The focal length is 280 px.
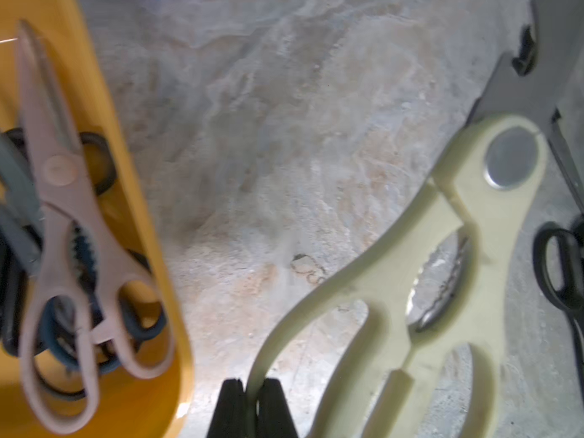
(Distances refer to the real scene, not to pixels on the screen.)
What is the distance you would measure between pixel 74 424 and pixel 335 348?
16.6cm

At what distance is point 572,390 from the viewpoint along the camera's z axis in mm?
274

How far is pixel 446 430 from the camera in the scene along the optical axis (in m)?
0.235

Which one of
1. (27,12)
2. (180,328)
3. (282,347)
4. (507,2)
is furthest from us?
(507,2)

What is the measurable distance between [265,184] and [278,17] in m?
0.113

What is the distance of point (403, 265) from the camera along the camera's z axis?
0.281 ft

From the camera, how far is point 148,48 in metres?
0.181

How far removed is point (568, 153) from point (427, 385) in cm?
28.5

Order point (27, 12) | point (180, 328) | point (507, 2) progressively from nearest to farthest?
point (180, 328)
point (27, 12)
point (507, 2)

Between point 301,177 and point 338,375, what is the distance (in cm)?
14.2

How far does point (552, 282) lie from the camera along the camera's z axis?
273 mm

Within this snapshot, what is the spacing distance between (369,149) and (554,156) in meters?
0.171

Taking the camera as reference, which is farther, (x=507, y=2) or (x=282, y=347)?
(x=507, y=2)

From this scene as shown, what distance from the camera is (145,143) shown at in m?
0.177

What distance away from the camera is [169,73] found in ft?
0.605

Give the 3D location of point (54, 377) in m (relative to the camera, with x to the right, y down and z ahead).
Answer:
(-0.143, 0.090, 0.147)

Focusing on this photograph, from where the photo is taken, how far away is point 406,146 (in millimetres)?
239

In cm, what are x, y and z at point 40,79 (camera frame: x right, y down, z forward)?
(-14.7, -7.6, 14.9)

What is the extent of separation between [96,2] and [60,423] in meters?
0.231

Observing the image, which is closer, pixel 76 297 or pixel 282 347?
pixel 282 347

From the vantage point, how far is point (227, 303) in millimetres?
189

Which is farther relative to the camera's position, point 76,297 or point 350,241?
point 350,241

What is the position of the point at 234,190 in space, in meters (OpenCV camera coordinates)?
(-0.041, -0.018, 0.195)
